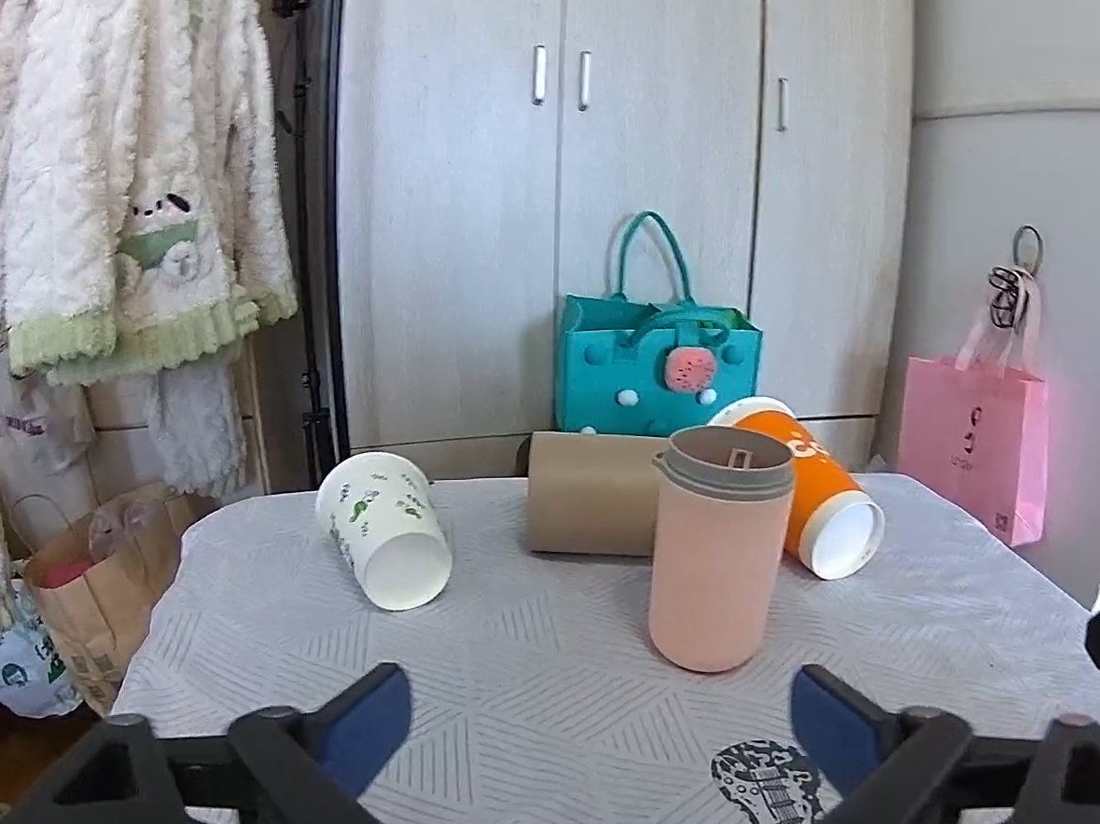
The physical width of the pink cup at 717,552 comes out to 6 cm.
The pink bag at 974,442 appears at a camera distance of 99 cm.
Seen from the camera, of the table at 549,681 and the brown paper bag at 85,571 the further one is the brown paper bag.
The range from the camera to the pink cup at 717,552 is 30 cm.
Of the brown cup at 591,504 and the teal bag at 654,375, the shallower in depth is the brown cup.
